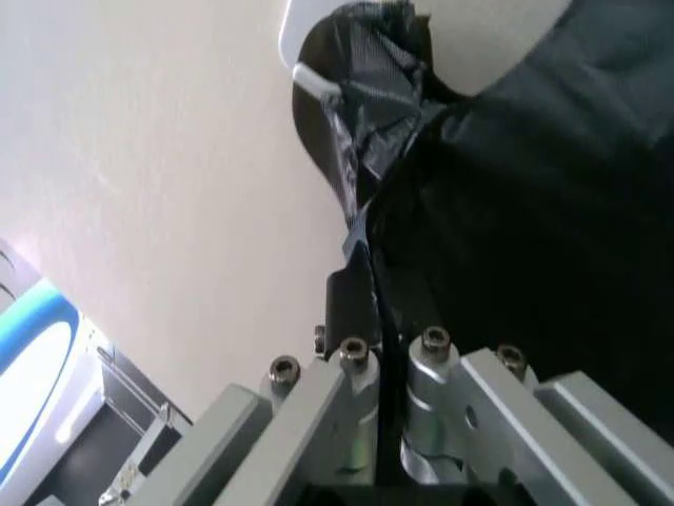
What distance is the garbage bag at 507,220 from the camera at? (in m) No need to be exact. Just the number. 0.14
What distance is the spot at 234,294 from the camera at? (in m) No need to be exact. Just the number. 0.34
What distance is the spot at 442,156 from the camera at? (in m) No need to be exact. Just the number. 0.14
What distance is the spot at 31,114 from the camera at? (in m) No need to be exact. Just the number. 0.36
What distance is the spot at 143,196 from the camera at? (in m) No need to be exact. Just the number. 0.34
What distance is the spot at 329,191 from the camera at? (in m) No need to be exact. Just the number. 0.23
